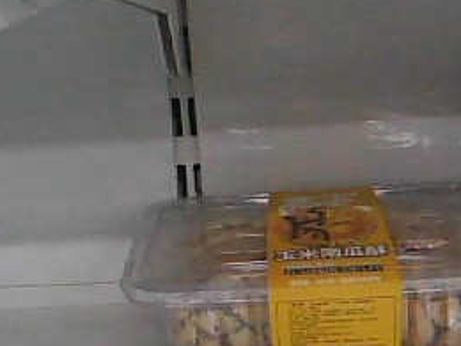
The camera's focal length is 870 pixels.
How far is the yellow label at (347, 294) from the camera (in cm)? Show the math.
Physical size ≈ 7.1 cm
Edge pixels: (270, 297), (401, 293)
Size in pixels = √((401 - 270)² + (297 - 293)²) = 131 px
Depth = focal length × physical size / size in pixels = 870 × 7.1 / 131 = 47.2 cm
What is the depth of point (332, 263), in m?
0.491
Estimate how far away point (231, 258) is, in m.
0.520
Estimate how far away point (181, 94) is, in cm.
60.5
